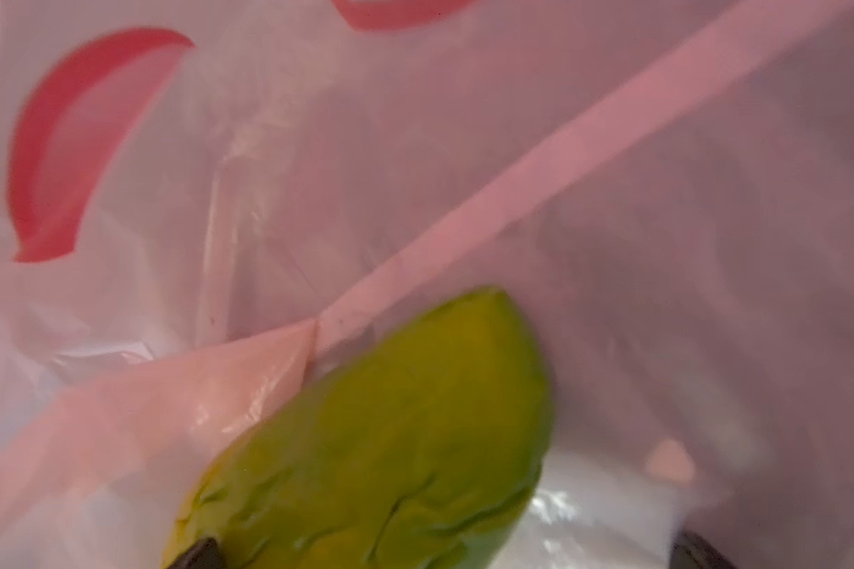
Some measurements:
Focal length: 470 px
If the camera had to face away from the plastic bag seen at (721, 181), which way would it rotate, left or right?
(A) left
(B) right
A

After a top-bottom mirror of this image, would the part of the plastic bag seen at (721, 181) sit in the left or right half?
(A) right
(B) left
A

